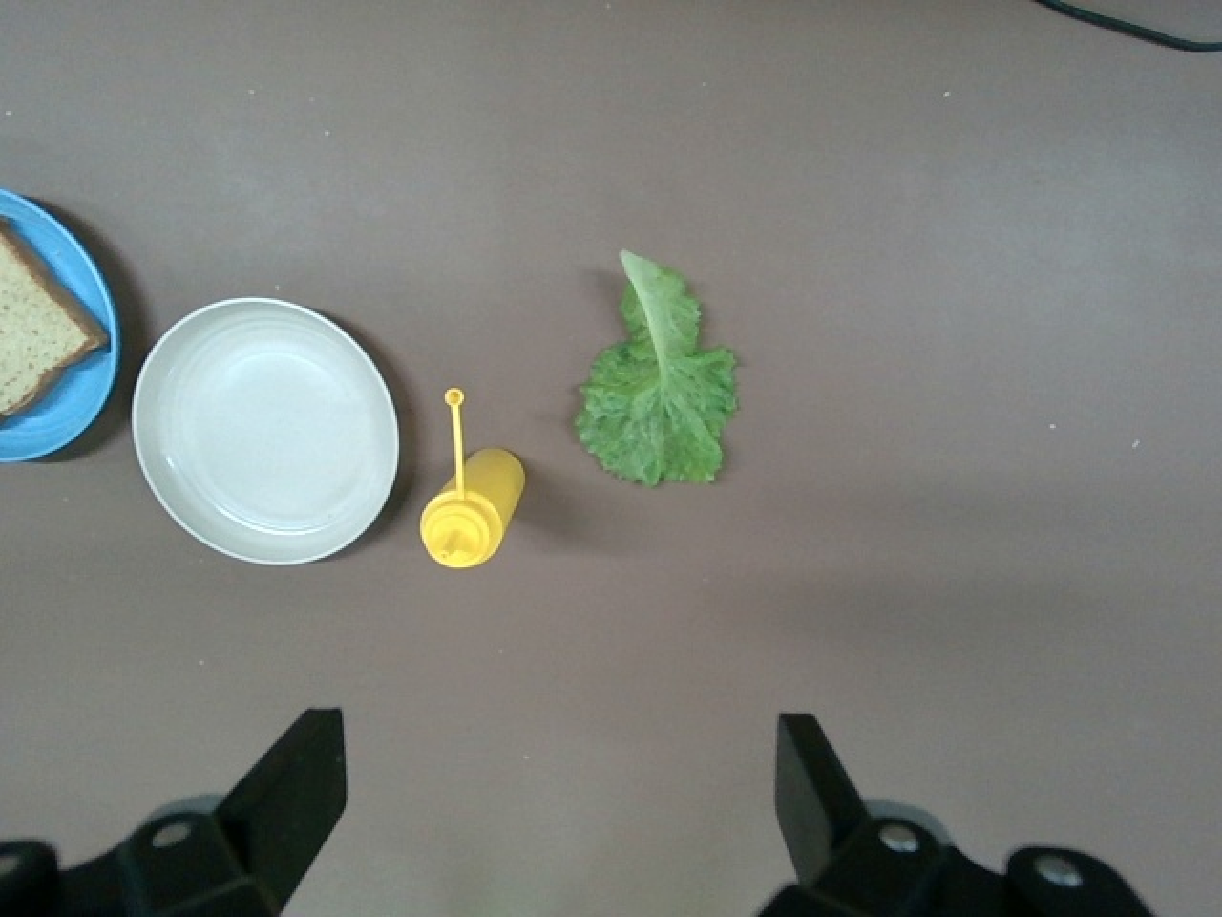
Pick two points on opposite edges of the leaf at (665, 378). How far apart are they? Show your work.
Real span ≈ 14.0 cm
Edge pixels: (635, 480), (690, 295)
Span in pixels = √((690 − 635)² + (480 − 295)²) = 193 px
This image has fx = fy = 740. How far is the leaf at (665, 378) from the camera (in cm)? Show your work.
Distance = focal length × real span ÷ span in pixels = 740 × 14.0 ÷ 193 = 53.7 cm
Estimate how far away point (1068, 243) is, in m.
0.522
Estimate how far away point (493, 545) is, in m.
0.435
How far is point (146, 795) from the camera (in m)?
0.630
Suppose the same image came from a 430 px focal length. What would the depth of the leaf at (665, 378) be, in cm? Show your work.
Distance = focal length × real span ÷ span in pixels = 430 × 14.0 ÷ 193 = 31.2 cm
